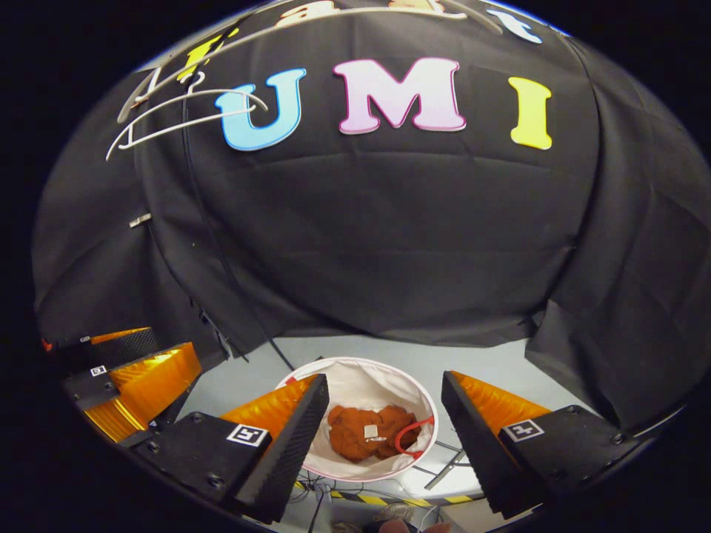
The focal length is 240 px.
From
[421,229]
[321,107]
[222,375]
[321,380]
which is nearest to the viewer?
[321,380]

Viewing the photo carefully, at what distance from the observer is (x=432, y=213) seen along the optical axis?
66.3cm

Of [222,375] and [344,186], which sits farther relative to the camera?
[222,375]

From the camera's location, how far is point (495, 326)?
956 millimetres

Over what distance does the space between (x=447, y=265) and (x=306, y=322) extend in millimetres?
702

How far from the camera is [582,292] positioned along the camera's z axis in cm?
62.8

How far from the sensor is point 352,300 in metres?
0.92

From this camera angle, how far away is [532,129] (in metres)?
0.44

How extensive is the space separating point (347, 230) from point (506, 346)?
1.02 metres

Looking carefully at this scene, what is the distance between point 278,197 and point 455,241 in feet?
1.91

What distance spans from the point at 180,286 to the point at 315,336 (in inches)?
28.89

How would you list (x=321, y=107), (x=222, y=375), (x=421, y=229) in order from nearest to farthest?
(x=321, y=107), (x=421, y=229), (x=222, y=375)

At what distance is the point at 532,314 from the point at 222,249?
4.750 feet

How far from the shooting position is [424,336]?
3.321 feet

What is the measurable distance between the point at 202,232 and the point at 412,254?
0.81 m

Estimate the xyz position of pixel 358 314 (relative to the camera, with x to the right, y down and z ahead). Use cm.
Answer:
(1.2, 22.9, 96.8)

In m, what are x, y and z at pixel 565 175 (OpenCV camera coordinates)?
(0.682, -0.361, 0.494)

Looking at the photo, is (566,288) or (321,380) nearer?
(321,380)

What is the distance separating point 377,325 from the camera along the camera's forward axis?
1.00 m

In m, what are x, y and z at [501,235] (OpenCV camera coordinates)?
(0.478, -0.123, 0.673)

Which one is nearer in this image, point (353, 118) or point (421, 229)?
point (353, 118)

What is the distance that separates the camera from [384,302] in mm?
909

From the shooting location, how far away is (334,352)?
1.07m
